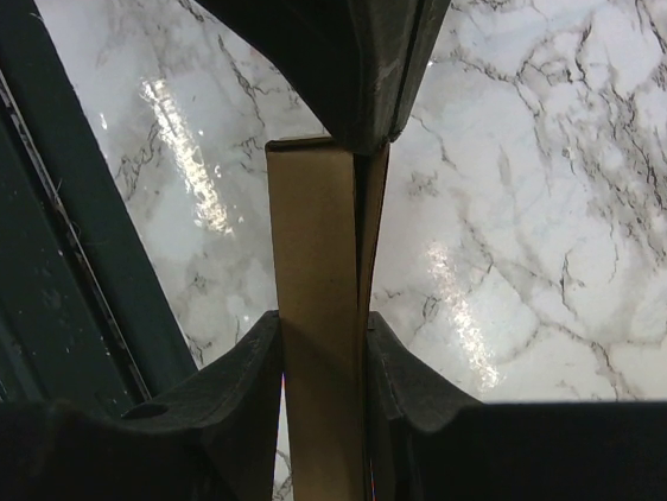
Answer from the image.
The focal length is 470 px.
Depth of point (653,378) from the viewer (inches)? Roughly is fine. approx. 9 inches
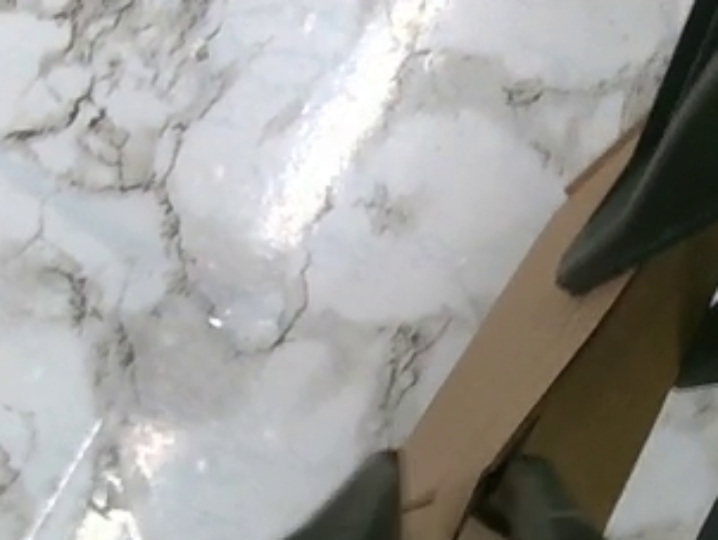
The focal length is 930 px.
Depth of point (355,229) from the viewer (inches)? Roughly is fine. approx. 12 inches
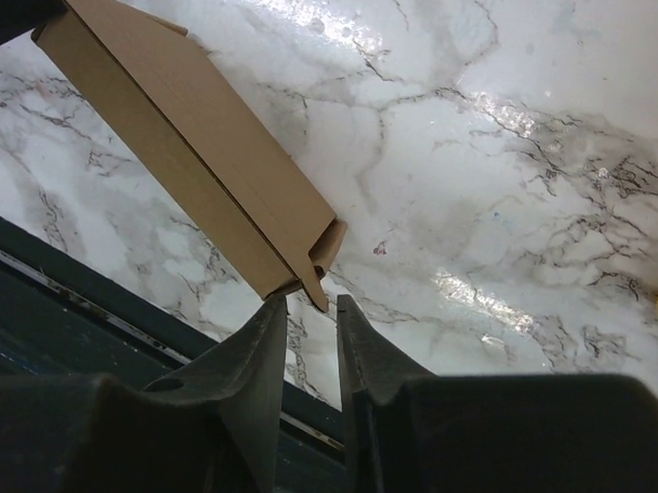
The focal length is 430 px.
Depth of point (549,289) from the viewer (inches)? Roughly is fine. approx. 9 inches
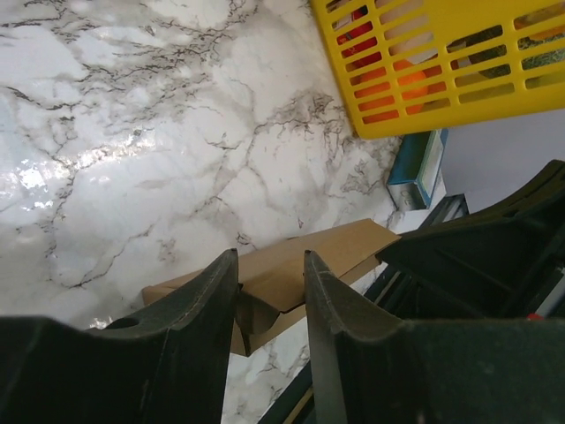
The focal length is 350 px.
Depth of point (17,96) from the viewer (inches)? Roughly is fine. approx. 6 inches
